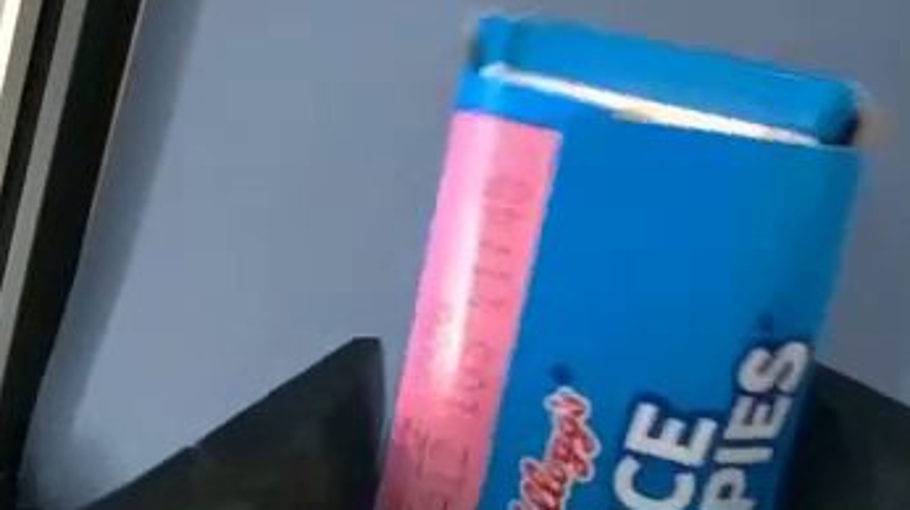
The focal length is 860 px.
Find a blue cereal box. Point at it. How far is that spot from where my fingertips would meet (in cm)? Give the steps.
Where the fingertips would meet: at (564, 376), depth ≈ 11.0 cm
Blue cereal box: at (650, 403), depth ≈ 7.6 cm
Forward = object depth − fingertip depth = 7.6 − 11.0 = -3.4 cm
Right of the fingertips ≈ 0.5 cm
Down from the fingertips ≈ -0.3 cm
Distance = √(forward² + right² + down²) = √((-3.4)² + 0.5² + (-0.3)²) = 3.4 cm
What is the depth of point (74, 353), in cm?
25.0
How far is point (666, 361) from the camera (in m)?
0.075
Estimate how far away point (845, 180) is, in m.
0.074
